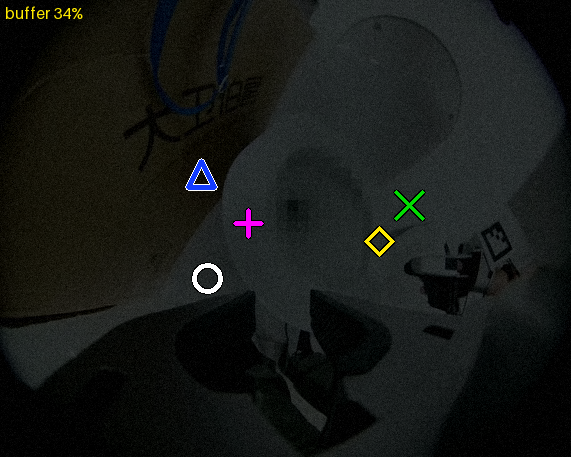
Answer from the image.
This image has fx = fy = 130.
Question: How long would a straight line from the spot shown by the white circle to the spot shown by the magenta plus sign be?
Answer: about 0.383 m

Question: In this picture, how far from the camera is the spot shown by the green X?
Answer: about 0.658 m

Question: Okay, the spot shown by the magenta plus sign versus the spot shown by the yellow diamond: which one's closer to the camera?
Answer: the spot shown by the magenta plus sign

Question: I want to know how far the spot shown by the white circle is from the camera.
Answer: about 0.409 m

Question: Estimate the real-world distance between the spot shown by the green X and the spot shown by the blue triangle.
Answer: about 1.034 m

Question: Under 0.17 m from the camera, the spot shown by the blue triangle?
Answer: no

